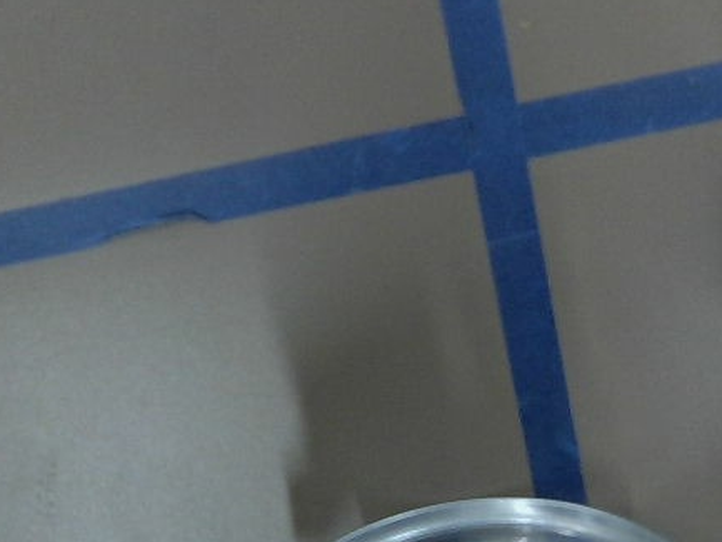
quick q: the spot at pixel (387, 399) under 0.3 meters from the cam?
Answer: yes
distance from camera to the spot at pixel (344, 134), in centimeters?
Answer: 14.6 centimeters
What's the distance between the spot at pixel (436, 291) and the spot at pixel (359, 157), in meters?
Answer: 0.029 meters
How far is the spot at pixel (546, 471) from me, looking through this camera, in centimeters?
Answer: 15.5 centimeters
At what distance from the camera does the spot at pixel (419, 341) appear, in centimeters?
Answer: 15.1 centimeters
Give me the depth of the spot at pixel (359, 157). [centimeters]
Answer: 14.7 centimeters
